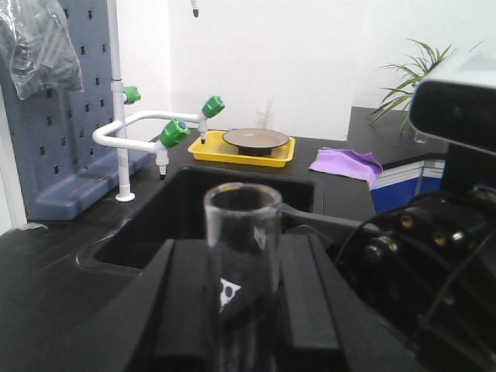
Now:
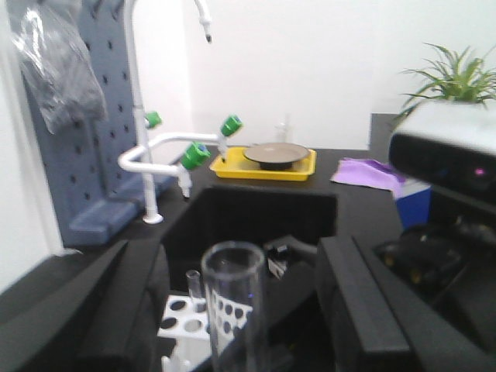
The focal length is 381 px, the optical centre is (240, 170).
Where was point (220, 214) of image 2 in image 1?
[196, 196]
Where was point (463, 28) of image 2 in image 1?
[446, 27]
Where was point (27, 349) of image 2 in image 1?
on the gripper
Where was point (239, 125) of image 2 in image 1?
[221, 107]
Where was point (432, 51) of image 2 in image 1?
[414, 47]
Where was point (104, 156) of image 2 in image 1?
[77, 130]
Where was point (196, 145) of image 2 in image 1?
[176, 122]
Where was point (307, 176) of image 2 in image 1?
[285, 163]
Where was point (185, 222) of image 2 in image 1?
[159, 202]
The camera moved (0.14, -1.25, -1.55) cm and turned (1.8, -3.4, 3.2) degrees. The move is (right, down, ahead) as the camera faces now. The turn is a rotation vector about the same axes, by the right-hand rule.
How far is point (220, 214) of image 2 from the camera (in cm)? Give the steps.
In image 1: (196, 196)
Lens distortion: small
Corrected for the turn = (196, 196) rotated by (-1.8, 3.4, -3.2) degrees = (221, 210)
Parallax in y = 210 - 214 = -4 px, too small to triangulate
Depth ≈ 116.3 cm
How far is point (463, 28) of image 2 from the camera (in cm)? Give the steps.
In image 1: (446, 27)
Lens distortion: small
Corrected for the turn = (446, 27) rotated by (-1.8, 3.4, -3.2) degrees = (465, 24)
Parallax in y = 24 - 28 = -4 px, too small to triangulate
Depth ≈ 174.7 cm
